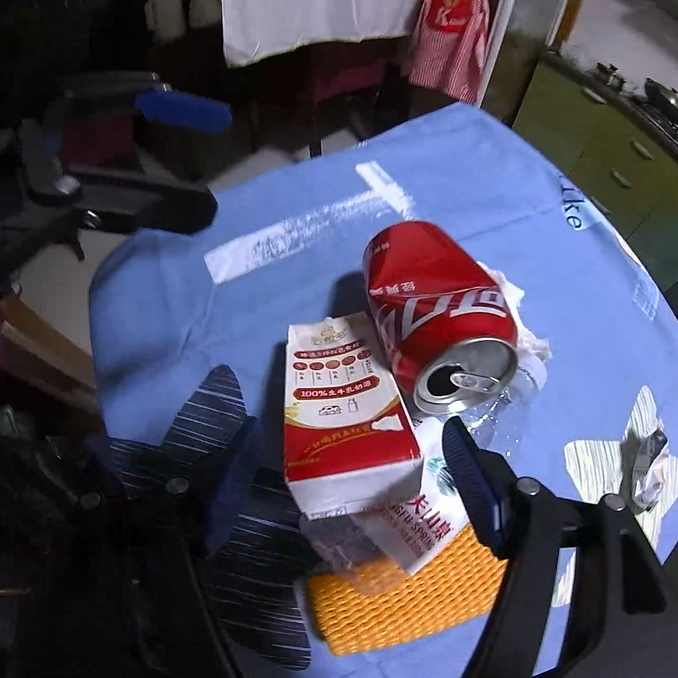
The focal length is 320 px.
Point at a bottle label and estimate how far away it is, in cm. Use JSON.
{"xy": [424, 532], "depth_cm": 12.7}
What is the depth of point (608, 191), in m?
1.102
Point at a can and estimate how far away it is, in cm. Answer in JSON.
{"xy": [434, 303], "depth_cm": 14.4}
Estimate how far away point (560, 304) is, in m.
0.257
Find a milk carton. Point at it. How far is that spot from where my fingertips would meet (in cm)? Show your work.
Where the fingertips would meet: pixel (354, 430), depth ≈ 12.9 cm
Milk carton: pixel (346, 412), depth ≈ 13.6 cm
Ahead = object depth − fingertip depth = 13.6 − 12.9 = 0.7 cm
Right of the fingertips ≈ -0.4 cm
Down from the fingertips ≈ -0.6 cm
Straight-line distance = √(ahead² + right² + down²) = √(0.7² + (-0.4)² + (-0.6)²) = 1.0 cm
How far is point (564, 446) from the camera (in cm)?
20.4
